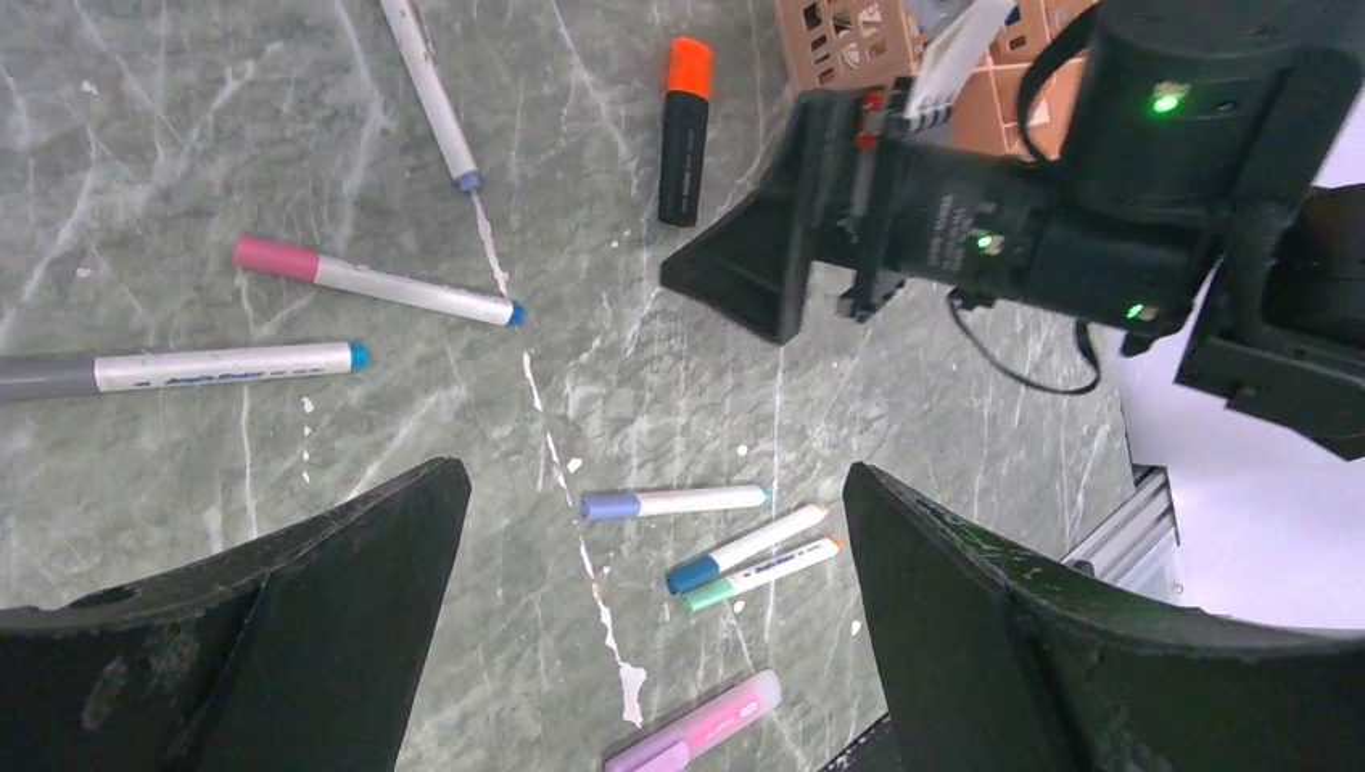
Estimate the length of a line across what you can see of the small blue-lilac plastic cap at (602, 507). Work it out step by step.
Physical size ≈ 3.2 cm
Opposite edges: (581, 507), (639, 507)
Apparent size = 639 - 581 = 58 px
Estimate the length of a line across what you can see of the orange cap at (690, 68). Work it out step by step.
Physical size ≈ 3.2 cm
Opposite edges: (687, 93), (694, 40)
Apparent size = √((694 - 687)² + (93 - 40)²) = 53 px
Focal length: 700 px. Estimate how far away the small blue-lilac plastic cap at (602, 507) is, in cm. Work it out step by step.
Depth = focal length · physical size / apparent size = 700 · 3.2 / 58 = 38.6 cm
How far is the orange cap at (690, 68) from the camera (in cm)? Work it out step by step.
Depth = focal length · physical size / apparent size = 700 · 3.2 / 53 = 42.3 cm
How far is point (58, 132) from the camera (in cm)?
25.3
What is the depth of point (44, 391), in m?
0.244
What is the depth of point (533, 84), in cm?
35.8
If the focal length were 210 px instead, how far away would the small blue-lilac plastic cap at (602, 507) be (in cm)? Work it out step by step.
Depth = focal length · physical size / apparent size = 210 · 3.2 / 58 = 11.6 cm
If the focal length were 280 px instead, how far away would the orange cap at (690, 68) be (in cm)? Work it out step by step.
Depth = focal length · physical size / apparent size = 280 · 3.2 / 53 = 16.9 cm
